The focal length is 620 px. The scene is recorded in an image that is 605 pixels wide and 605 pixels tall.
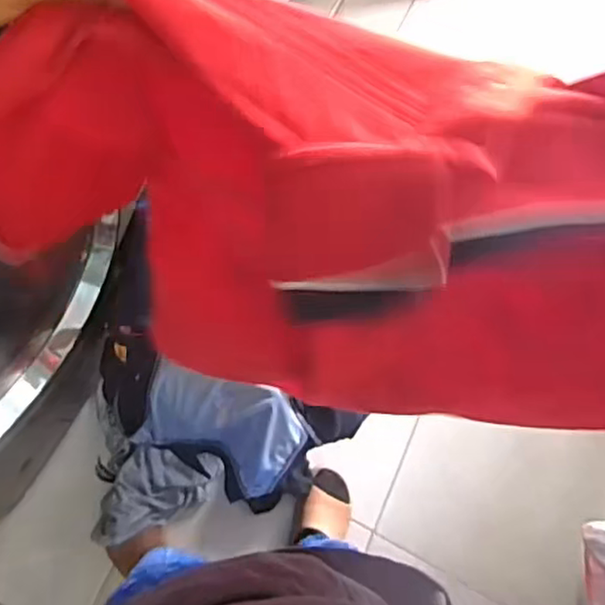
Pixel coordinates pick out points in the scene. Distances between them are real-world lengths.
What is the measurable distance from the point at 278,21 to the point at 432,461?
3.730ft

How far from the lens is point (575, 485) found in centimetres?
127.3

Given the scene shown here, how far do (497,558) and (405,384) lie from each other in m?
0.92

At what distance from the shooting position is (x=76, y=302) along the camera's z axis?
2.861ft

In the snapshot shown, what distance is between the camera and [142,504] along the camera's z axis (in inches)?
45.10

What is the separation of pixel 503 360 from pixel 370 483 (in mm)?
882

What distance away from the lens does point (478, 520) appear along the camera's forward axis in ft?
4.20

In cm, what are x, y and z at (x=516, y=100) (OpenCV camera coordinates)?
(9.1, -8.7, 25.5)

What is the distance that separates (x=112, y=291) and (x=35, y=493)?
0.55m

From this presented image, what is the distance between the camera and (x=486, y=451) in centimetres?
129.4

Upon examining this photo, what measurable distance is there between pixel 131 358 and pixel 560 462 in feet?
2.84

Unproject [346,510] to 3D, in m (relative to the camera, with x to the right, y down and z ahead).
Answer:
(0.073, 0.355, 1.206)

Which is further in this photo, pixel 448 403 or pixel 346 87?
pixel 448 403

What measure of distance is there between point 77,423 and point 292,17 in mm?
1119

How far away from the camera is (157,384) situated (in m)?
0.85

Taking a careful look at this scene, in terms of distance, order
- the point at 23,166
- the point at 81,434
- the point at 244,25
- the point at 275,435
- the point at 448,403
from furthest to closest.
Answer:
1. the point at 81,434
2. the point at 275,435
3. the point at 448,403
4. the point at 23,166
5. the point at 244,25

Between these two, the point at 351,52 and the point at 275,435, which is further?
the point at 275,435

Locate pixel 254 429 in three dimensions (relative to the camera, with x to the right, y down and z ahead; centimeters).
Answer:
(-6.5, 15.2, 83.2)

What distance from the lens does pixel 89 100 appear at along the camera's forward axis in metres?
0.28

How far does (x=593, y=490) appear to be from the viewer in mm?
1263

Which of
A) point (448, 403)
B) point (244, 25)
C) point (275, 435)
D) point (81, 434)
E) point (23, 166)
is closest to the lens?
point (244, 25)

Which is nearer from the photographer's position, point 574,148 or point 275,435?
point 574,148

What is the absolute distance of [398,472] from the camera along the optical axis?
127.5 centimetres
